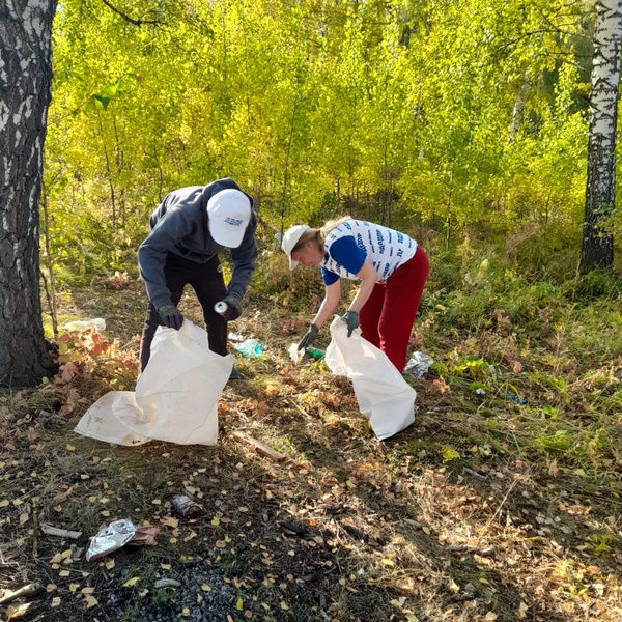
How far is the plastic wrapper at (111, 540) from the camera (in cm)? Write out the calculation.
Endpoints: (86, 557), (136, 526)
Physical span ~ 23.3 cm
Span in pixels = sqrt((136 - 86)**2 + (557 - 526)**2) = 59 px
Focal length ~ 480 px
Distance = focal length * physical span / span in pixels = 480 * 23.3 / 59 = 189.6 cm
